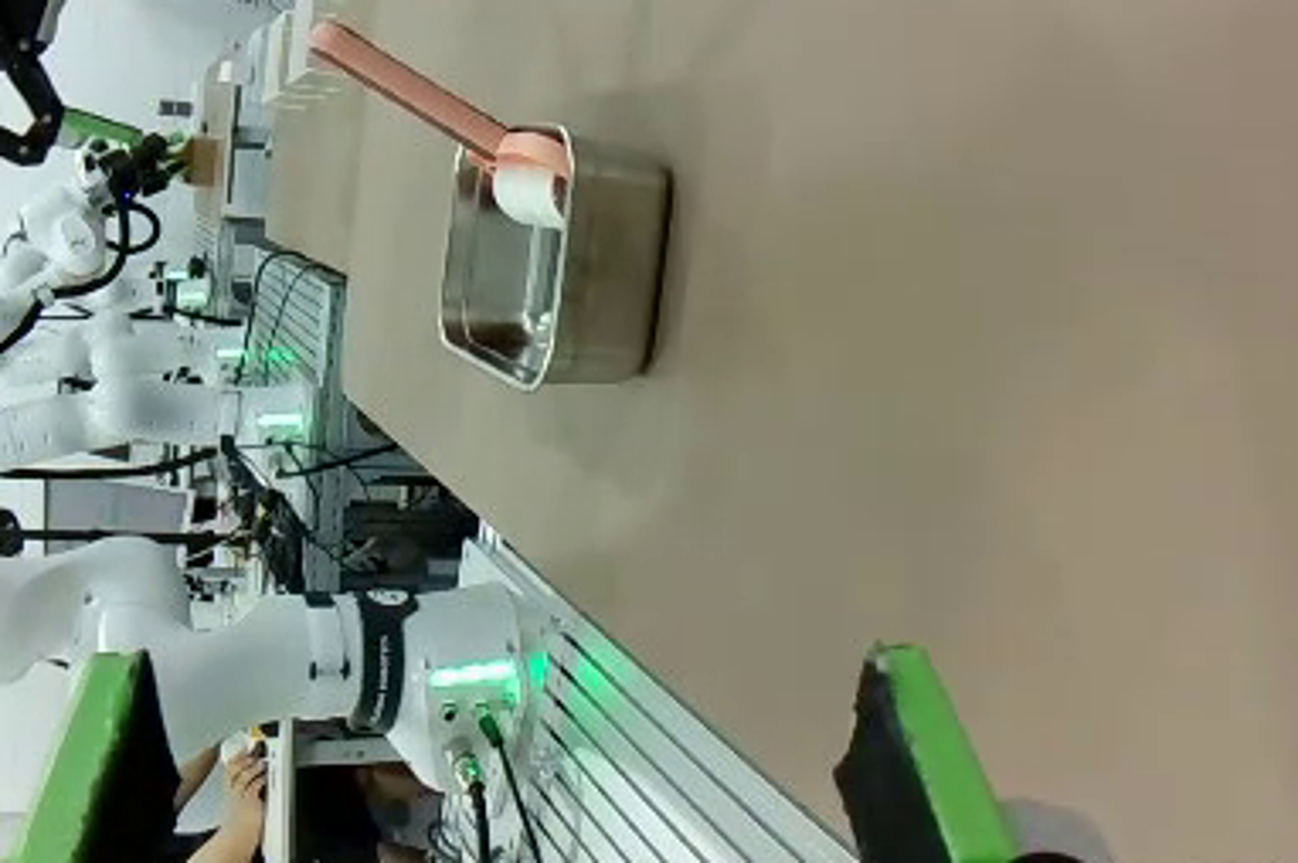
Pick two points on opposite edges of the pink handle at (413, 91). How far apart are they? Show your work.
Actual span ≈ 11.0 cm
Opposite edges: (313, 27), (499, 147)
Span in the image = √((499 − 313)² + (147 − 27)²) = 221 px
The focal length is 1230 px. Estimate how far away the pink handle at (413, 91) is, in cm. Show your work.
Depth = focal length × actual span ÷ span in the image = 1230 × 11.0 ÷ 221 = 61.2 cm
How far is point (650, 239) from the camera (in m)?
0.571
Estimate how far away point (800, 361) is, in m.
0.472
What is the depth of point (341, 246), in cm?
228.0
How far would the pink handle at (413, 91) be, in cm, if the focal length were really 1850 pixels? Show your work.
Depth = focal length × actual span ÷ span in the image = 1850 × 11.0 ÷ 221 = 92.1 cm
